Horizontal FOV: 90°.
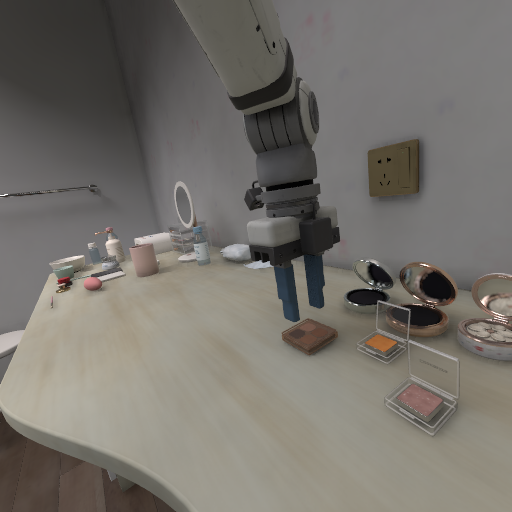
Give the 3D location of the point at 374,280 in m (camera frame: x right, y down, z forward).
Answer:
(0.197, 0.041, 0.427)

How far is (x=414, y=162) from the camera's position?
0.423m

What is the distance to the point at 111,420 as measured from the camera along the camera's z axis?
26.5 centimetres

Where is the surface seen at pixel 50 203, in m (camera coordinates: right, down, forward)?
(-1.195, -0.305, 1.496)

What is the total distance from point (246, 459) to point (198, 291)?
1.412 feet

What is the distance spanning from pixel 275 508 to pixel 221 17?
32.8 centimetres

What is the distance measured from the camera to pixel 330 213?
1.036 ft

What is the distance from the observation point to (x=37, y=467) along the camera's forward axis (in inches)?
42.27

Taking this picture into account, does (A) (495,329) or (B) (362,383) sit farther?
(A) (495,329)

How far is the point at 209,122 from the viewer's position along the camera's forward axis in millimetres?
926

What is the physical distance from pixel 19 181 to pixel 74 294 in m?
1.144

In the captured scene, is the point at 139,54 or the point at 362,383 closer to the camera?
the point at 362,383

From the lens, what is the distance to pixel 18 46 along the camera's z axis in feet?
4.438

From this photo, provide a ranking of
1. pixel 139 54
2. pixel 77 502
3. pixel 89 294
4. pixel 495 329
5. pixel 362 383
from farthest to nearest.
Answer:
1. pixel 139 54
2. pixel 77 502
3. pixel 89 294
4. pixel 495 329
5. pixel 362 383

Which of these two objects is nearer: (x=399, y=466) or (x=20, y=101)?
(x=399, y=466)

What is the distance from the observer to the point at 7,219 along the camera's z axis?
4.591 feet

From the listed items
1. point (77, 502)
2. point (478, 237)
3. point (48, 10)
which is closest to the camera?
point (478, 237)

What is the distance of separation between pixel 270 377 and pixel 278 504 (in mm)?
122

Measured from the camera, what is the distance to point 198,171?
43.34 inches

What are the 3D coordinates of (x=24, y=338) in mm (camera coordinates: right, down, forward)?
(-448, 159, 497)

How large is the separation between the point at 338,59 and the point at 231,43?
0.416 m

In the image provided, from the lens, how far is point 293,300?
12.36 inches

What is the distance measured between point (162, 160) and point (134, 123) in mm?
501
